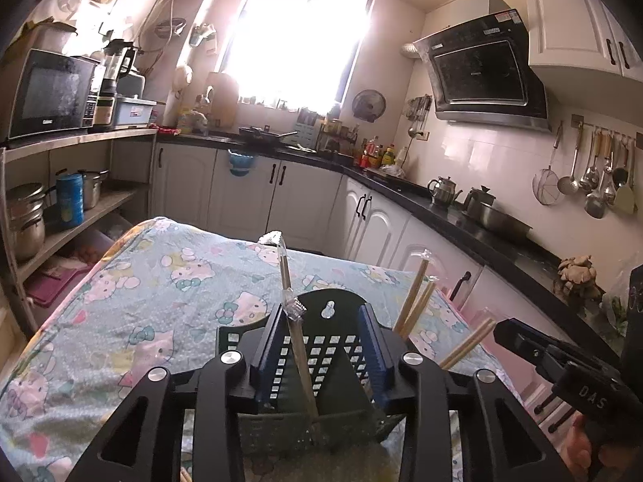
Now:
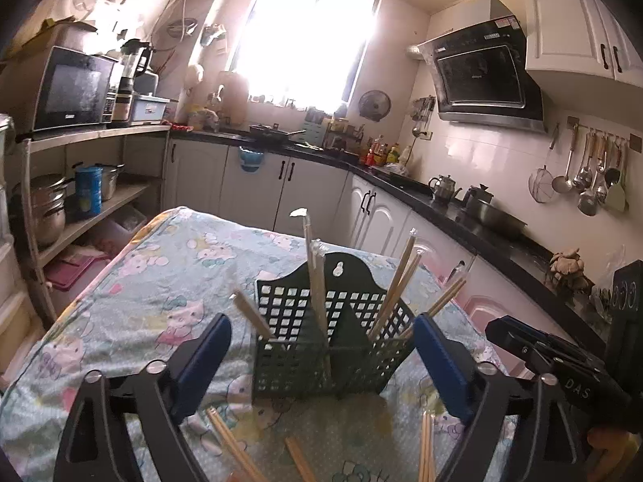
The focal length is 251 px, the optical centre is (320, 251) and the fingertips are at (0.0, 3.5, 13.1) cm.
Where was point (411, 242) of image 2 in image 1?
[422, 265]
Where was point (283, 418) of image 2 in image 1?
[266, 480]
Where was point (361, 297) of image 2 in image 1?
[359, 339]
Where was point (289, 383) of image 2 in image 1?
[269, 445]
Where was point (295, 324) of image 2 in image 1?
[276, 373]
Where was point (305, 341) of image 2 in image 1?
[287, 401]
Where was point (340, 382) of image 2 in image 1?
[333, 440]
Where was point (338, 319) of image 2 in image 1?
[330, 366]
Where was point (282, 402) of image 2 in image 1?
[264, 461]
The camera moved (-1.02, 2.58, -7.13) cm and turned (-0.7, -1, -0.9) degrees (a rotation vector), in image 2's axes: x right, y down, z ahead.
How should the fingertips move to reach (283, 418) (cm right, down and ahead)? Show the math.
Same point in image 1: (266, 480)
Lens distortion: too large to triangulate
Depth ≈ 22.7 cm
Right of the camera ≈ -4.0 cm
Down from the camera ≈ 18.1 cm
Offset = (right, down, depth) − fingertips = (-4.0, 18.1, 22.7) − (0.0, 3.5, 13.1) = (-4.0, 14.6, 9.6) cm
Between the fingers? no
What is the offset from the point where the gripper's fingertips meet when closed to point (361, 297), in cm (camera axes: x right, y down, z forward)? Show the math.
Same point in image 1: (359, 339)
Lens distortion: too large to triangulate
Depth ≈ 29.8 cm
Right of the camera = (x − centre x) × depth / focal length = (361 − 320) × 29.8 / 251 = 4.9 cm
Down from the camera = (y − centre y) × depth / focal length = (297 − 251) × 29.8 / 251 = 5.5 cm
Offset = (right, down, depth) − fingertips = (4.9, 5.5, 29.8) − (0.0, 3.5, 13.1) = (4.9, 2.0, 16.7) cm
Between the fingers? no
